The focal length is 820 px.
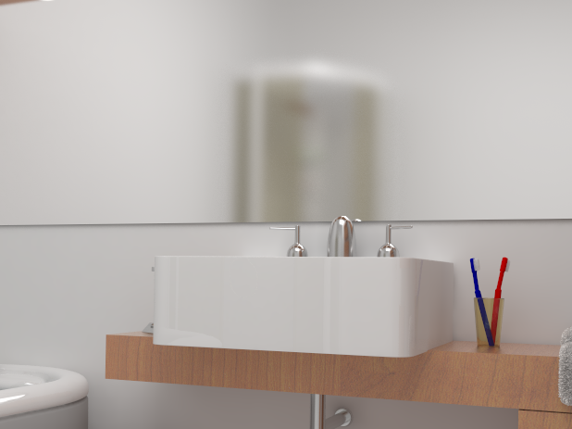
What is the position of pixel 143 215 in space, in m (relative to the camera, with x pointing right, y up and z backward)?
(-0.46, 0.00, -2.65)

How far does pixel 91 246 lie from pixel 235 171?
0.58 metres

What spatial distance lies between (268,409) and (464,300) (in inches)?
26.5

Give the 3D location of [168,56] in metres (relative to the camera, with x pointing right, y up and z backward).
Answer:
(-0.38, 0.50, -2.66)

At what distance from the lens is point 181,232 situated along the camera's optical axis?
261 centimetres

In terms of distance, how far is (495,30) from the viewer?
229cm

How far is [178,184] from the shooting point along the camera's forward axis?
2.62 meters

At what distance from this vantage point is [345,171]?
7.92 feet

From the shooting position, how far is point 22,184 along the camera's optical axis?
284cm

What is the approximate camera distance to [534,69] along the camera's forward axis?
2.24m

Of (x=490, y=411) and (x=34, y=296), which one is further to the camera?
(x=34, y=296)

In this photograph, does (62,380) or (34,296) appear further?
(34,296)

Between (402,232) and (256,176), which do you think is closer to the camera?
(402,232)

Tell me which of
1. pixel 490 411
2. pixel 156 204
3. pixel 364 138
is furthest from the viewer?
pixel 156 204

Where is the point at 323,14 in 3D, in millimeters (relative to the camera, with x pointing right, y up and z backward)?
(111, 592, -2477)

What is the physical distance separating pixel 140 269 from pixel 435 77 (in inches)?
43.3

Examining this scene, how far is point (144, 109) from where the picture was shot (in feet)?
8.80

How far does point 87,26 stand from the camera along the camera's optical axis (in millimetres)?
2789

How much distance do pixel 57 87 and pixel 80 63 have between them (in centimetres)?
12

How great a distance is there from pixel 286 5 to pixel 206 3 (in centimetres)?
27

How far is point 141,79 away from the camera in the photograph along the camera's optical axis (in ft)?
8.84

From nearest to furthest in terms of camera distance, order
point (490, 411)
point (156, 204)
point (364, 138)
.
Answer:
point (490, 411), point (364, 138), point (156, 204)

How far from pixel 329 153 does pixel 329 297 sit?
70cm
